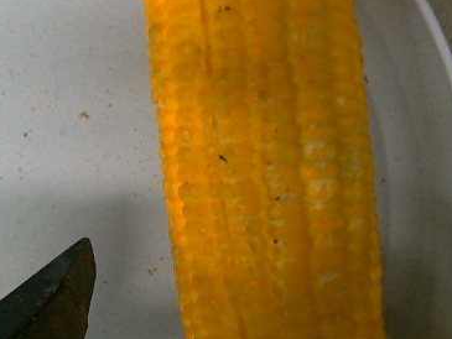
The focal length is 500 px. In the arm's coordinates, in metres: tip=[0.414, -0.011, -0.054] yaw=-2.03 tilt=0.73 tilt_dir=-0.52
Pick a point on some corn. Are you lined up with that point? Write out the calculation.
Corn: at (260, 90)
Going straight down, the gripper lands at: (286, 251)
Offset right in the picture: about -0.007 m
Offset up in the picture: about 0.029 m
Picture right, in the arm's axes = (cos(yaw), sin(yaw)) = (cos(-2.03), sin(-2.03)) = (-0.443, -0.896)
Picture up, in the arm's axes = (-sin(yaw), cos(yaw)) = (0.896, -0.443)
Move = offset right * picture right + offset up * picture up = -0.007 * (-0.443, -0.896) + 0.029 * (0.896, -0.443) = (0.029, -0.007) m
Goal = tip + move = (0.414, -0.011) + (0.029, -0.007) = (0.443, -0.018) m
Distance to move = sqrt(0.029^2 + (-0.007)^2) = 0.030 m
Lined up (within 0.02 m)? 0.030 >= 0.02, so no
